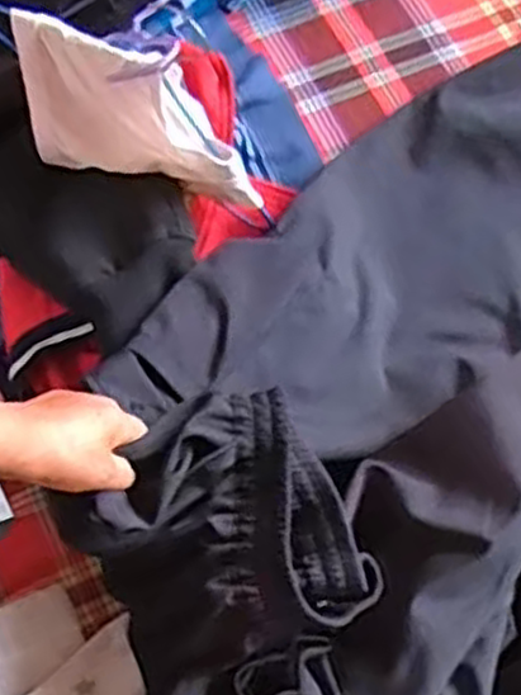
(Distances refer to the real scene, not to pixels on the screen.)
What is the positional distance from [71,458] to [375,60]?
1.749ft

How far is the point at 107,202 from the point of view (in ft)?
2.396

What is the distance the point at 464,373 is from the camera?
780 millimetres

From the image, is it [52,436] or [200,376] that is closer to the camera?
[52,436]

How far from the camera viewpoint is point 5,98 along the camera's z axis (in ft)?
2.556

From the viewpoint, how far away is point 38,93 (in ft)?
2.309

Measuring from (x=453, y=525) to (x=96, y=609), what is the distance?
271 mm

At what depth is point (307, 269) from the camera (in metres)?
0.734

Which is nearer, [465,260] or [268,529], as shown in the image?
[268,529]

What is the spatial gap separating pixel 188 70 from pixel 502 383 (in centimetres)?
37.6

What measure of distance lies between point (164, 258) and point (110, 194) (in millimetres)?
74

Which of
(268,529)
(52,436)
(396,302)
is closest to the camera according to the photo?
(52,436)

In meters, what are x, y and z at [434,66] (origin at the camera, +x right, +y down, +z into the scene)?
(0.159, -0.260, 0.903)

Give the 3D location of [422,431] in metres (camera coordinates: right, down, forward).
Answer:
(0.123, 0.065, 0.735)

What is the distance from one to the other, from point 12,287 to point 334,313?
0.256m

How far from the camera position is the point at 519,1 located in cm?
92.8

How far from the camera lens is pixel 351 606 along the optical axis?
63.8cm

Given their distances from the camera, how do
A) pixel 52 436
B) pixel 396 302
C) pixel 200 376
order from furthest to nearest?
pixel 396 302 > pixel 200 376 > pixel 52 436

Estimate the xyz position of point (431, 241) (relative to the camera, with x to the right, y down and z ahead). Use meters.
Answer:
(0.143, -0.089, 0.819)

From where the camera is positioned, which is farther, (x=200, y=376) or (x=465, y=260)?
(x=465, y=260)

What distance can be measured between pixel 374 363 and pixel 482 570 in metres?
0.182

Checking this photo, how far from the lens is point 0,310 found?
2.426 feet

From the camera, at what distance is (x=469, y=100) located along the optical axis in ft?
2.823
